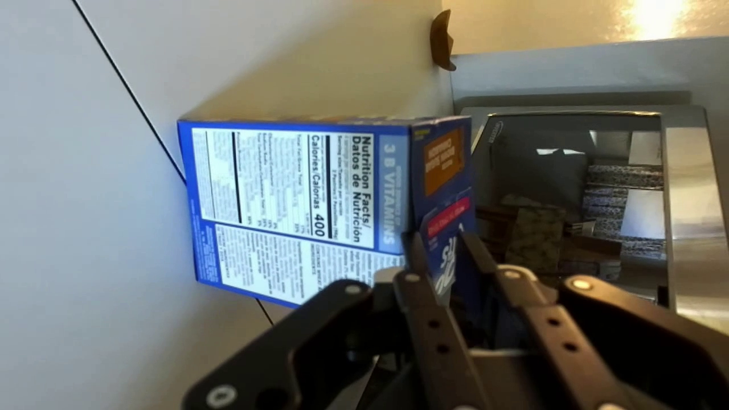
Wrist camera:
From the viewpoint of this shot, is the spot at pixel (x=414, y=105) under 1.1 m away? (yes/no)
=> Yes
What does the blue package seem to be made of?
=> It seems to be made of thin printed cardboard.
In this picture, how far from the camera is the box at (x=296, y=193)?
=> 0.196 m
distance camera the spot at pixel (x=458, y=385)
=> 0.076 m
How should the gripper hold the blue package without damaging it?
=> Grip it gently, since its thin sides could be crushed by a hard squeeze.
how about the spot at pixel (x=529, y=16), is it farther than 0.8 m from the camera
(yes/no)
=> No
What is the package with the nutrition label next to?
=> It is next to a metal-framed appliance with a dark, reflective front.
